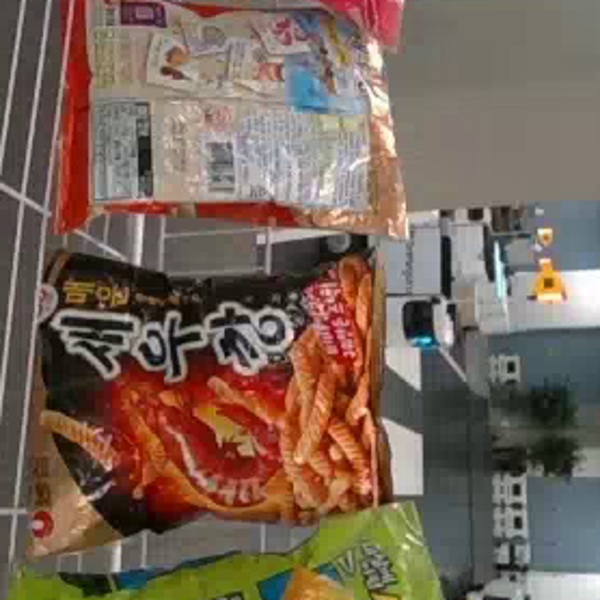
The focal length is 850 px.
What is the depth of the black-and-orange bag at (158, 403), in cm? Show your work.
True size ≈ 18.9 cm
Endpoints: (32, 404), (379, 402)
Apparent size = sqrt((379 - 32)^2 + (404 - 402)^2) = 347 px
Depth = focal length * true size / apparent size = 850 * 18.9 / 347 = 46.3 cm
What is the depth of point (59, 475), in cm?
43.9
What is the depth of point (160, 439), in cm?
45.3
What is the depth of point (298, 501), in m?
0.457
